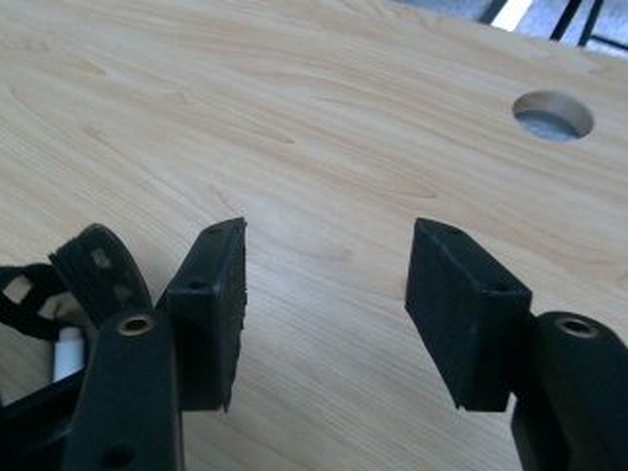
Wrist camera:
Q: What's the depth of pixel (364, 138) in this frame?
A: About 286 mm
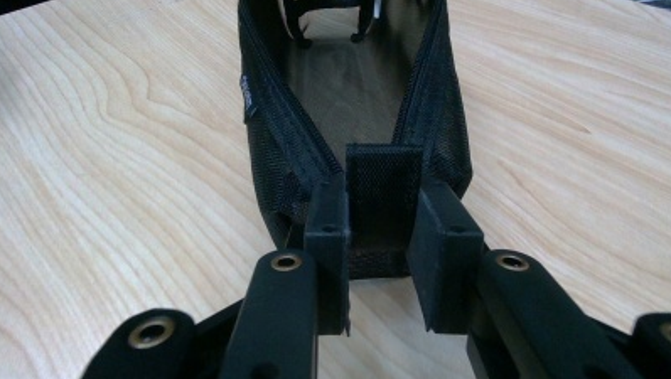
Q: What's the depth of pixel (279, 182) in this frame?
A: About 103 mm
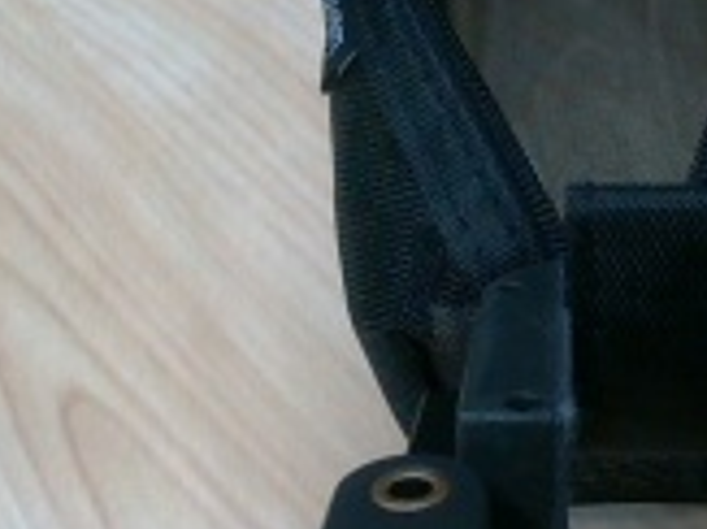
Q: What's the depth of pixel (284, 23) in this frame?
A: About 243 mm
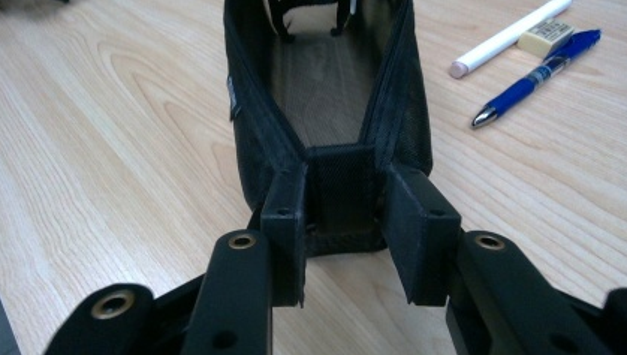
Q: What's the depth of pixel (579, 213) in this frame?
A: About 164 mm
